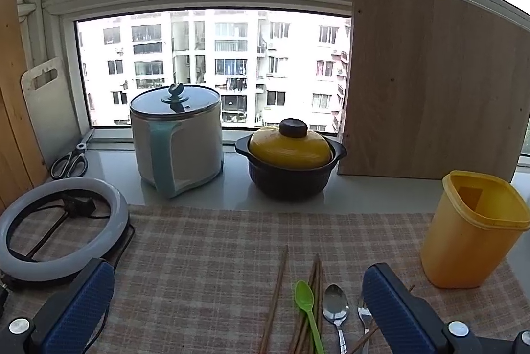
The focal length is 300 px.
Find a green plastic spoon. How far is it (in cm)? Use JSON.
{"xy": [305, 298], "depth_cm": 33.6}
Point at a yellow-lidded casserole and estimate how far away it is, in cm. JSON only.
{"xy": [290, 162], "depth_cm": 47.9}
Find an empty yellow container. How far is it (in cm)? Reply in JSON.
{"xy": [472, 231], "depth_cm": 27.4}
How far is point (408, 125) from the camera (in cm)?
53.7
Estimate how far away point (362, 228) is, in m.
0.458
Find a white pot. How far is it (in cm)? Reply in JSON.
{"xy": [178, 142], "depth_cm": 47.0}
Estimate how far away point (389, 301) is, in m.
0.084
